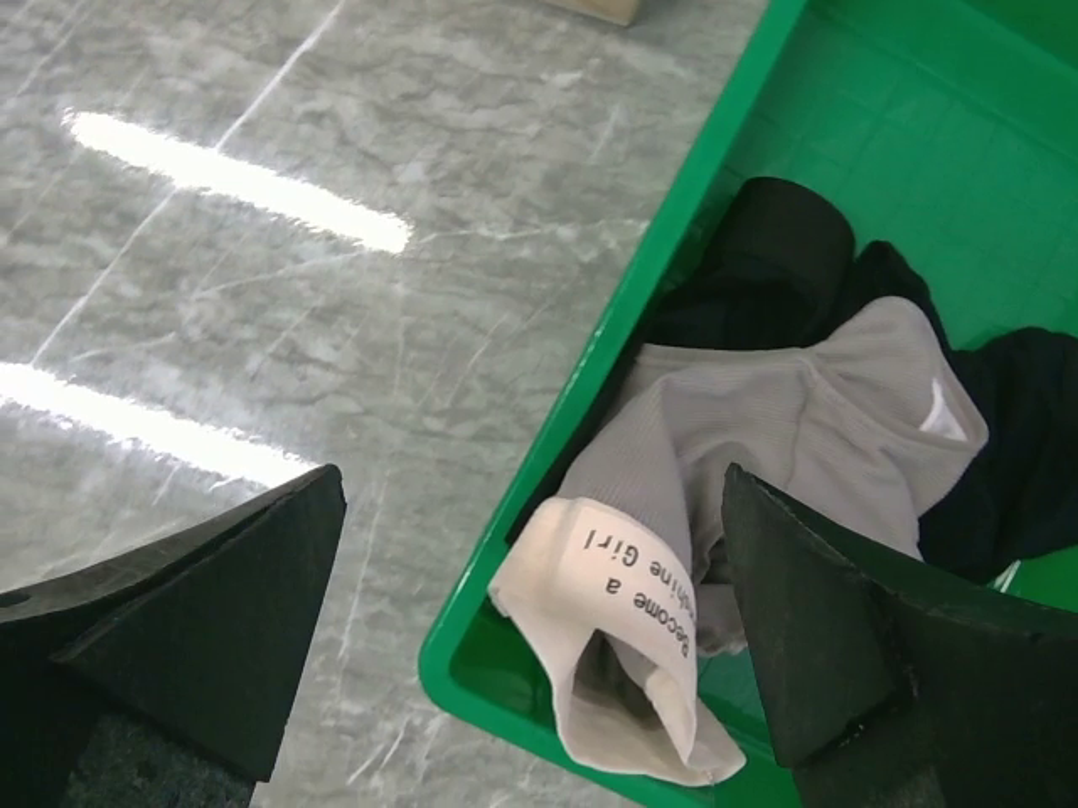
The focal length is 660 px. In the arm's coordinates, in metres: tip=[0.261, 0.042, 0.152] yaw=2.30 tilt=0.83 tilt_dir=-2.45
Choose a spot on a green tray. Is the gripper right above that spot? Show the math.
Green tray: pixel (927, 113)
Where the gripper would land: (530, 442)
Error right in the image ≈ 0.180 m
Error up in the image ≈ 0.141 m
Image right, in the arm's axes = (cos(yaw), sin(yaw)) = (cos(2.30), sin(2.30)) = (-0.666, 0.746)
Image up, in the arm's axes = (-sin(yaw), cos(yaw)) = (-0.746, -0.666)
Move = error right * image right + error up * image up = 0.180 * (-0.666, 0.746) + 0.141 * (-0.746, -0.666) = (-0.225, 0.040) m
Target = tip + move = (0.261, 0.042) + (-0.225, 0.040) = (0.036, 0.082) m
Distance to move = sqrt((-0.225)^2 + 0.040^2) = 0.229 m
Lined up (within 0.02 m)? 0.229 >= 0.02, so no
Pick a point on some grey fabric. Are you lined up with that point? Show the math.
Grey fabric: pixel (829, 419)
Where the gripper would land: (530, 442)
Error right in the image ≈ 0.117 m
Error up in the image ≈ 0.006 m
Image right, in the arm's axes = (cos(yaw), sin(yaw)) = (cos(2.30), sin(2.30)) = (-0.666, 0.746)
Image up, in the arm's axes = (-sin(yaw), cos(yaw)) = (-0.746, -0.666)
Move = error right * image right + error up * image up = 0.117 * (-0.666, 0.746) + 0.006 * (-0.746, -0.666) = (-0.082, 0.083) m
Target = tip + move = (0.261, 0.042) + (-0.082, 0.083) = (0.179, 0.125) m
Distance to move = sqrt((-0.082)^2 + 0.083^2) = 0.117 m
Lined up (within 0.02 m)? 0.117 >= 0.02, so no
